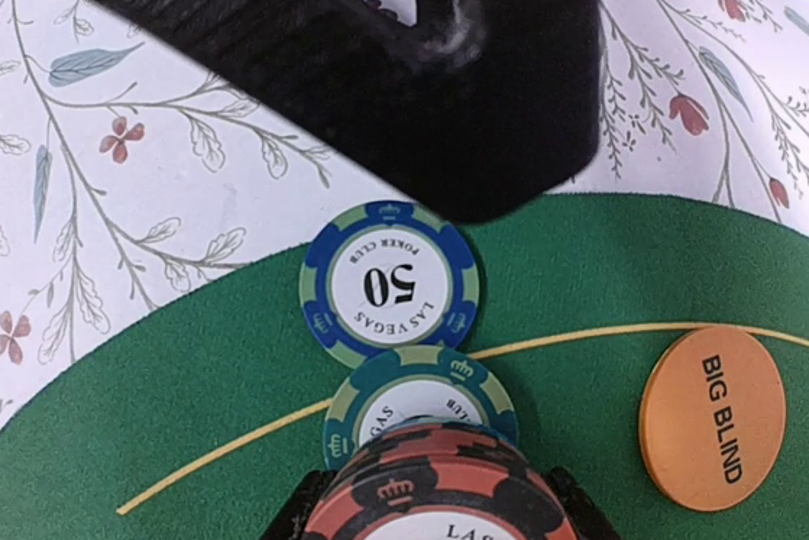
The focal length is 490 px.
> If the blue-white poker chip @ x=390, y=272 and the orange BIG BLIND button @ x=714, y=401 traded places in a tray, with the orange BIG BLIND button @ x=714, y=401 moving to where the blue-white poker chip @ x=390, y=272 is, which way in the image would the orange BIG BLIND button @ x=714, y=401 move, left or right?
left
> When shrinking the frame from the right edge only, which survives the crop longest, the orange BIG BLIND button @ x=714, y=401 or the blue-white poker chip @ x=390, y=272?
the blue-white poker chip
